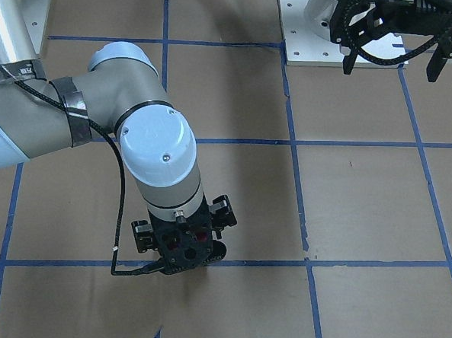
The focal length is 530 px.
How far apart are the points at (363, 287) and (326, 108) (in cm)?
36.2
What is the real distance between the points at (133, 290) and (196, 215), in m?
0.229
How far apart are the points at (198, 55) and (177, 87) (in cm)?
9.8
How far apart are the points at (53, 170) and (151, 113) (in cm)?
43.5
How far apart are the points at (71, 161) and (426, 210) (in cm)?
62.9
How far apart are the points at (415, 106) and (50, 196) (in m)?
0.709
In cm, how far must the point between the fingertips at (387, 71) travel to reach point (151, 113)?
26.4
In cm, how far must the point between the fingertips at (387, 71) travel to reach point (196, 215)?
27.9
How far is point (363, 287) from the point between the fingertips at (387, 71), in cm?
39.5
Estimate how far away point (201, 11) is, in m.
1.145
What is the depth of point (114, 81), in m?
0.599
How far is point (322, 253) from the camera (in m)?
0.872
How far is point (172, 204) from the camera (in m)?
0.619
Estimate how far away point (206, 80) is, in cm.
104.4
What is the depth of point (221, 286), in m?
0.835
